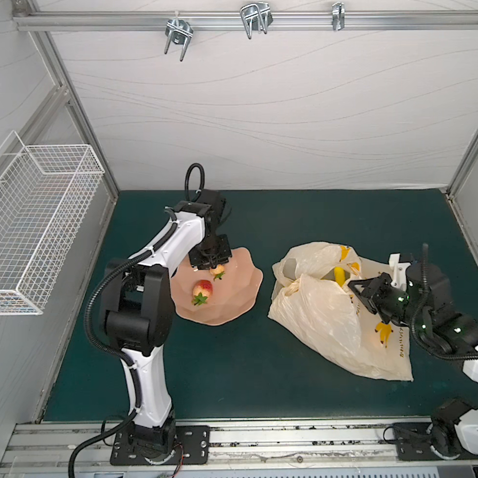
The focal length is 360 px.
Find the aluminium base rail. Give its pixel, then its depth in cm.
(358, 445), 76.6 cm
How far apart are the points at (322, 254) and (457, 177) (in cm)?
63.2
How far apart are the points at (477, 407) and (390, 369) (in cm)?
18.5
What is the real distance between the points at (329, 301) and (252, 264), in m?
0.286
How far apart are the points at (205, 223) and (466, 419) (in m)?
0.601
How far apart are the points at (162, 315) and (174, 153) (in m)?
0.744
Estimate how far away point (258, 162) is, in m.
1.203
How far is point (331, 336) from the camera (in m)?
0.760
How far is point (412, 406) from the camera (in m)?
0.808
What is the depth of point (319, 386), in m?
0.824
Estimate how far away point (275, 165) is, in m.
1.199
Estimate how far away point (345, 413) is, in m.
0.793
